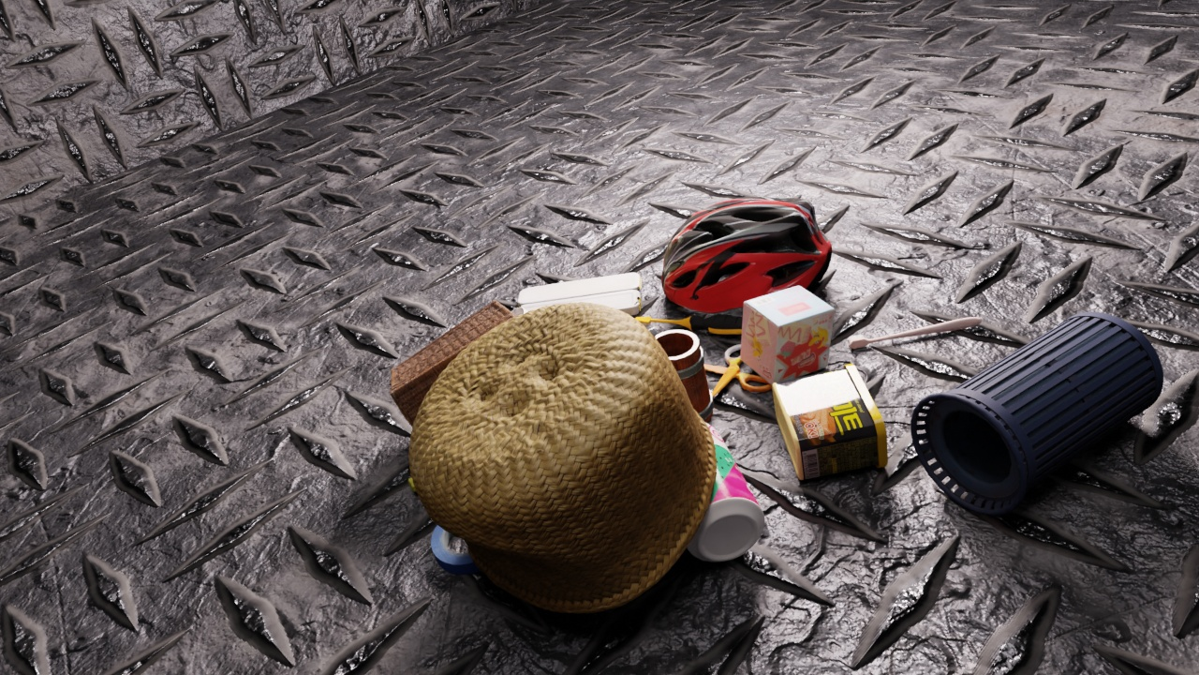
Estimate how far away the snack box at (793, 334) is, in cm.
114.7
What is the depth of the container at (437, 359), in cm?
115.0
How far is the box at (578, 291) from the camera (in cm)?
140.5
